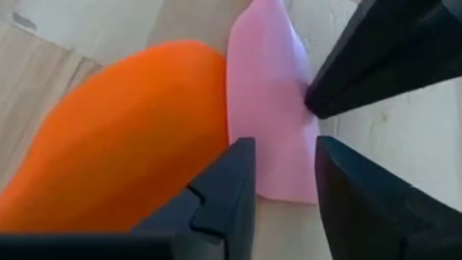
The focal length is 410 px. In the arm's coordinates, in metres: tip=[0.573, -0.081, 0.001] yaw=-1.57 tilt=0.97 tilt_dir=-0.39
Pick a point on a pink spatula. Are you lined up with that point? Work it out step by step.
Pink spatula: pixel (266, 93)
Going straight down, the gripper lands at: (269, 165)
Error right in the picture ~ -0.002 m
Error up in the picture ~ 0.021 m
Picture right, in the arm's axes = (cos(yaw), sin(yaw)) = (cos(-1.57), sin(-1.57)) = (0.001, -1.000)
Picture up, in the arm's axes = (-sin(yaw), cos(yaw)) = (1.000, 0.001)
Move = error right * picture right + error up * picture up = -0.002 * (0.001, -1.000) + 0.021 * (1.000, 0.001) = (0.021, 0.002) m
Goal = tip + move = (0.573, -0.081) + (0.021, 0.002) = (0.594, -0.079) m
Distance to move = sqrt(0.021**2 + 0.002**2) = 0.021 m
Lined up (within 0.02 m)? 0.021 >= 0.02, so no
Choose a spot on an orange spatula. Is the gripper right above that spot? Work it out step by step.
Orange spatula: pixel (116, 150)
Going straight down, the gripper lands at: (269, 165)
Error right in the picture ~ -0.043 m
Error up in the picture ~ -0.004 m
Picture right, in the arm's axes = (cos(yaw), sin(yaw)) = (cos(-1.57), sin(-1.57)) = (0.001, -1.000)
Picture up, in the arm's axes = (-sin(yaw), cos(yaw)) = (1.000, 0.001)
Move = error right * picture right + error up * picture up = -0.043 * (0.001, -1.000) + (-0.004) * (1.000, 0.001) = (-0.004, 0.043) m
Goal = tip + move = (0.573, -0.081) + (-0.004, 0.043) = (0.569, -0.038) m
Distance to move = sqrt((-0.004)**2 + 0.043**2) = 0.043 m
Lined up (within 0.02 m)? 0.043 >= 0.02, so no
